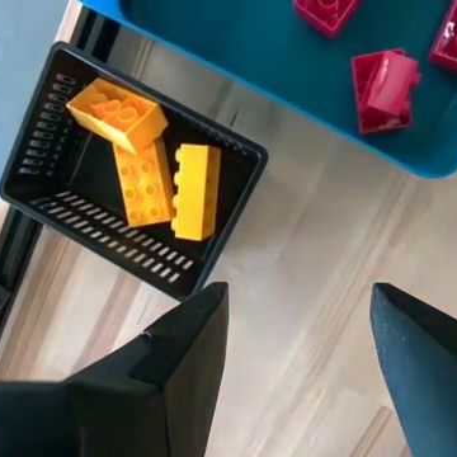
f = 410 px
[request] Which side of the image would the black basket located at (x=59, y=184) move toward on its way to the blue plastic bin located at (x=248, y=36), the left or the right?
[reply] right
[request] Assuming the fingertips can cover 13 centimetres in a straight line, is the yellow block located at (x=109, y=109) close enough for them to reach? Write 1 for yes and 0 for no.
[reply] 0
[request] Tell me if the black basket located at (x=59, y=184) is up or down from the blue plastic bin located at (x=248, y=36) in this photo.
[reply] down
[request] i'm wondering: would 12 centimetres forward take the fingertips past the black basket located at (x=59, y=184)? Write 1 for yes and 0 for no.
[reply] 0
